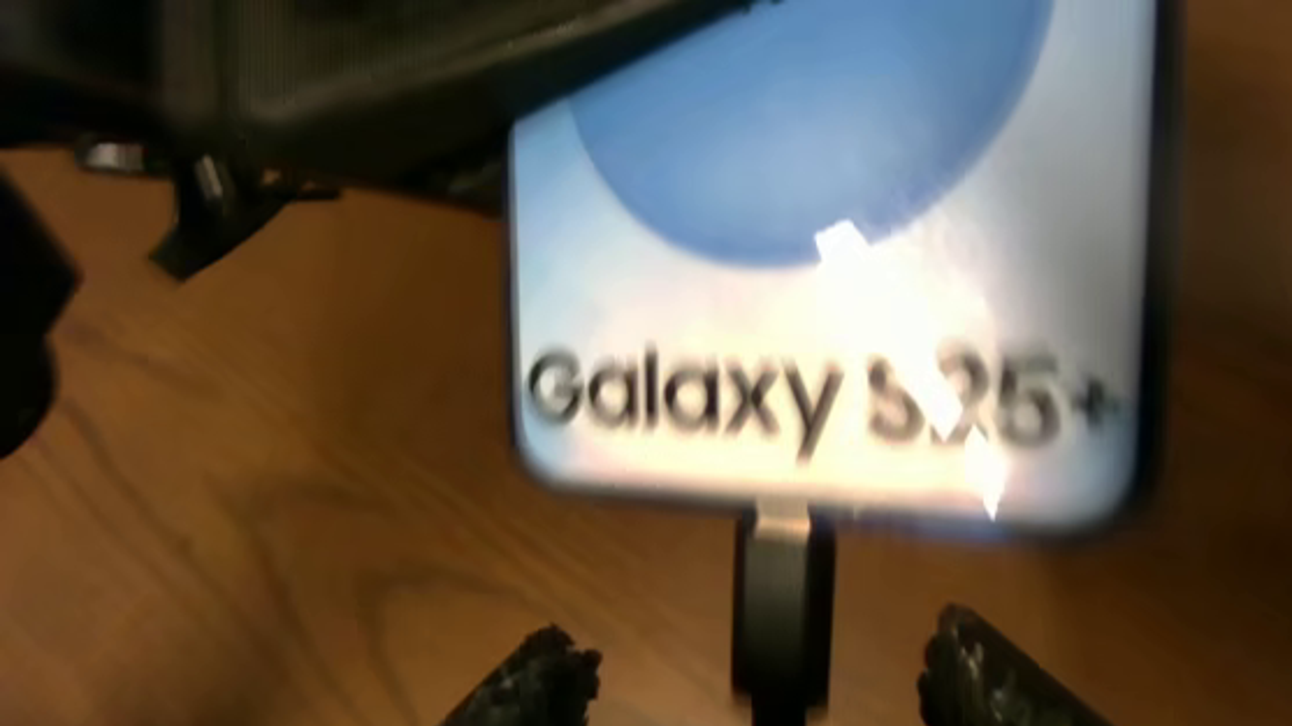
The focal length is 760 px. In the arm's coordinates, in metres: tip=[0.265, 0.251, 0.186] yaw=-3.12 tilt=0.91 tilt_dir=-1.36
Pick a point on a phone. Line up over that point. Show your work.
Phone: pixel (843, 200)
Spot straight below the gripper: (733, 690)
Gap right in the image ≈ 0.020 m
Gap up in the image ≈ 0.046 m
Image right, in the arm's axes = (cos(yaw), sin(yaw)) = (cos(-3.12), sin(-3.12)) = (-1.000, -0.022)
Image up, in the arm's axes = (-sin(yaw), cos(yaw)) = (0.022, -1.000)
Move = gap right × image right + gap up × image up = 0.020 × (-1.000, -0.022) + 0.046 × (0.022, -1.000) = (-0.019, -0.046) m
Target = tip + move = (0.265, 0.251) + (-0.019, -0.046) = (0.246, 0.205) m
Distance to move = √((-0.019)² + (-0.046)²) = 0.050 m
Lined up before moving (within 0.02 m)? 0.050 ≥ 0.02, so no
